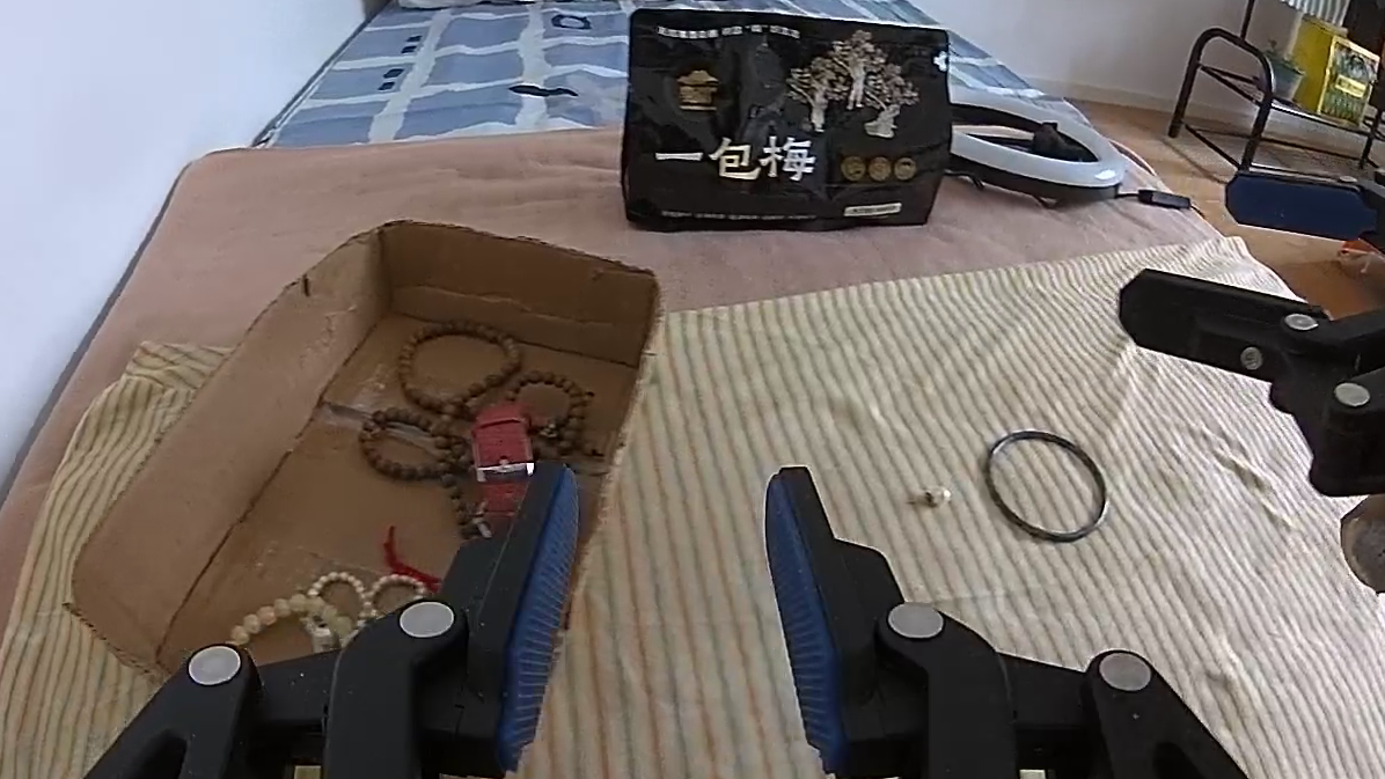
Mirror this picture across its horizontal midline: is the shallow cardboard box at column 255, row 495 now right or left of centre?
left
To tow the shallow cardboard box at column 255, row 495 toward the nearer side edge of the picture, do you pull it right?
no
